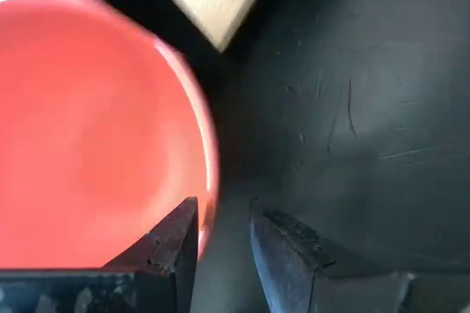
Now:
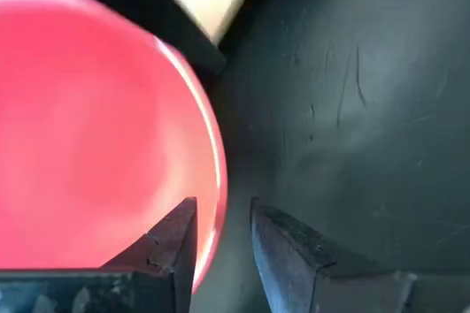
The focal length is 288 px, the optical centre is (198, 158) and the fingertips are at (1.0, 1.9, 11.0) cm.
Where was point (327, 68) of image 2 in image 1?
[320, 99]
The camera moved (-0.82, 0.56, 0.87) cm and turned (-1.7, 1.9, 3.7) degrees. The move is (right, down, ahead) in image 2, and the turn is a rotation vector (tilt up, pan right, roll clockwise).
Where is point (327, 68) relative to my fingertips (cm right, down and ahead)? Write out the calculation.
Same point in image 1: (320, 99)
Lens distortion: small
Corrected for the turn = (320, 99) rotated by (1.7, -1.9, -3.7) degrees = (305, 83)
Shift in x = 305 - 327 = -22 px
Pixels from centre = 305 - 198 = 107 px
Depth = (focal length × move right - pixels from centre × move ahead) / shift = (288 × (-0.82) - 107 × 0.87) / (-22) = (-236.16 - 93.09) / (-22) = -329.25 / (-22) = 15.0 cm
Right of the camera = (x - centre x) × depth / focal length = (327 - 198) × 15.0 / 288 = 6.7 cm
Down from the camera = (y - centre y) × depth / focal length = (68 - 158) × 15.0 / 288 = -4.7 cm
From the fingertips = (right, down, depth) - fingertips = (6.7, -4.7, 15.0) - (1.0, 1.9, 11.0) = (5.7, -6.6, 4.0) cm
Is that point where the fingertips would close? no
